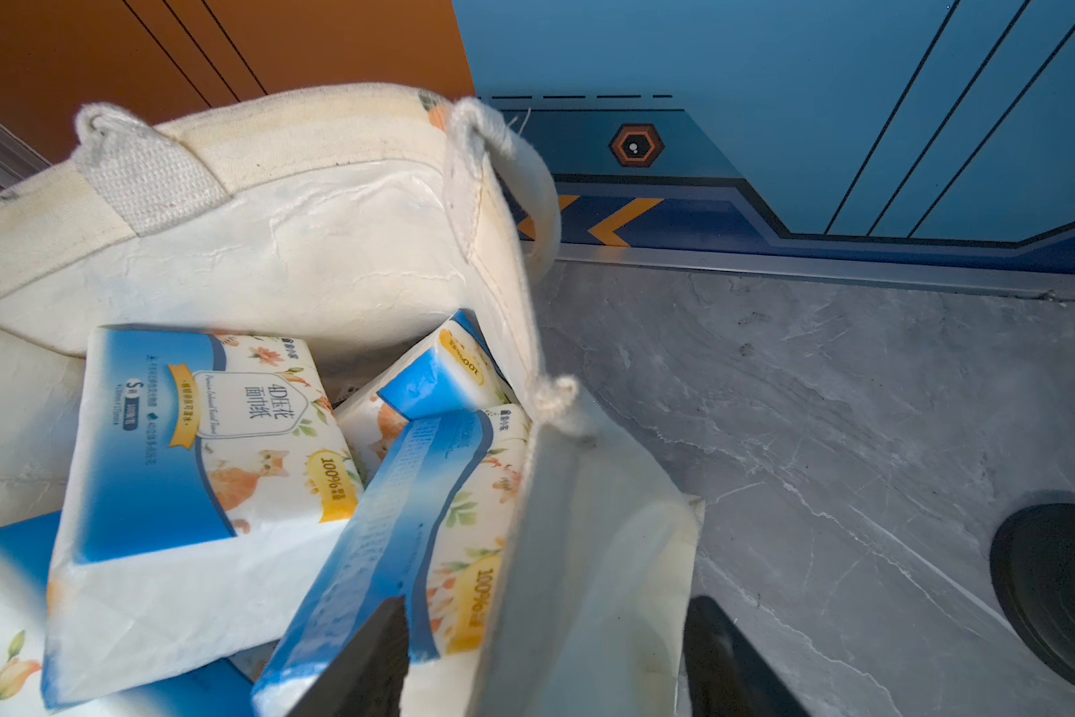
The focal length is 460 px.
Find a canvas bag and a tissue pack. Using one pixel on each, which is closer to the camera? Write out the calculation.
Canvas bag: pixel (310, 215), depth ≈ 20.1 cm
Tissue pack: pixel (216, 486), depth ≈ 16.5 cm
Depths: 16.5 < 20.1
Answer: tissue pack
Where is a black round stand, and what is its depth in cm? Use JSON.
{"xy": [1058, 593], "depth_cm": 30.3}
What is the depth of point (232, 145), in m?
0.176
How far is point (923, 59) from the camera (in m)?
0.306
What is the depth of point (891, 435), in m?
0.375
